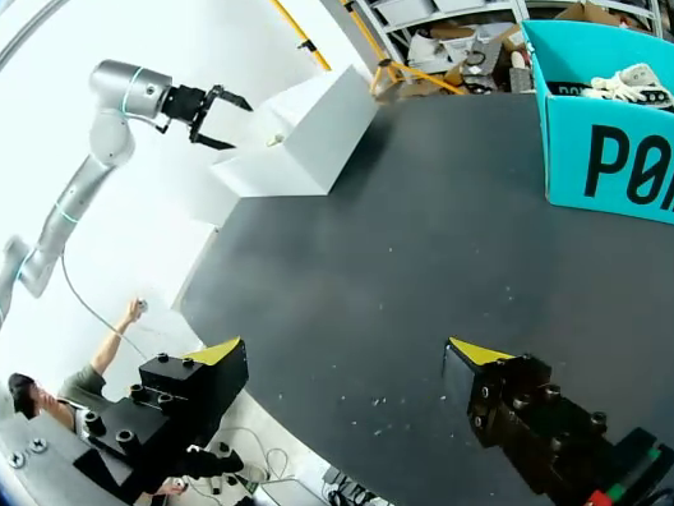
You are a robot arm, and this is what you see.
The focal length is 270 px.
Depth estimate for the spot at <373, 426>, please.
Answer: 254 mm or so.
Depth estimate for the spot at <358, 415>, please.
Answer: 270 mm or so.
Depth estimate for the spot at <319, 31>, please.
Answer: 1688 mm or so.
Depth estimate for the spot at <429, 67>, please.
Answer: 1873 mm or so.
